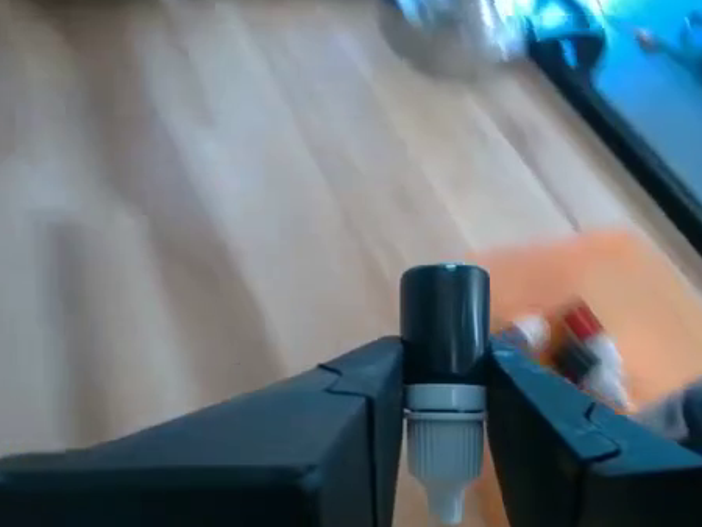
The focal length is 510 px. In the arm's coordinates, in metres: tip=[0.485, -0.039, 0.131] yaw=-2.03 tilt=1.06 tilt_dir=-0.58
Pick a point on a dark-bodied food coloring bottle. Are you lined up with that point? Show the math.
Dark-bodied food coloring bottle: at (446, 373)
Spot straight below the gripper: (448, 360)
Gap right in the picture: about -0.004 m
Gap up in the picture: about -0.008 m
Picture right, in the arm's axes = (cos(yaw), sin(yaw)) = (cos(-2.03), sin(-2.03)) = (-0.443, -0.896)
Picture up, in the arm's axes = (-sin(yaw), cos(yaw)) = (0.896, -0.443)
Move = gap right * picture right + gap up * picture up = -0.004 * (-0.443, -0.896) + (-0.008) * (0.896, -0.443) = (-0.005, 0.007) m
New position = tip + move = (0.485, -0.039) + (-0.005, 0.007) = (0.480, -0.032) m
Length of the move = sqrt((-0.005)^2 + 0.007^2) = 0.009 m
Lined up (within 0.02 m)? 0.009 < 0.02, so yes
